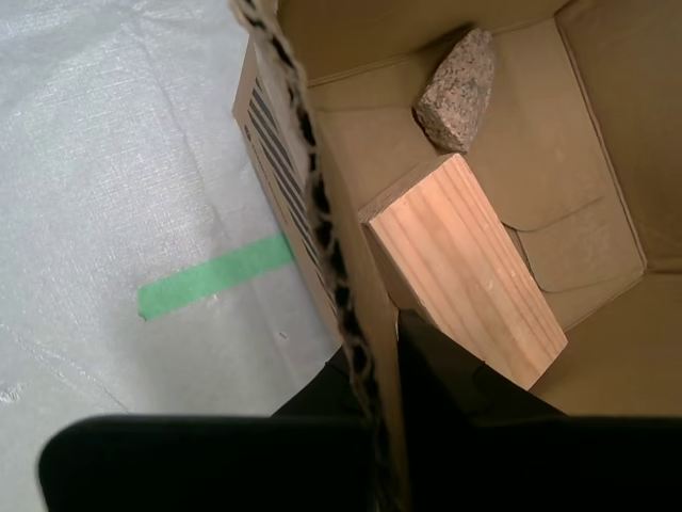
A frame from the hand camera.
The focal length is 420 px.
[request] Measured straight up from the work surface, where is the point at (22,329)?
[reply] It's 0.0 centimeters up.
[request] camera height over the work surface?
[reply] It's 24.3 centimeters up.
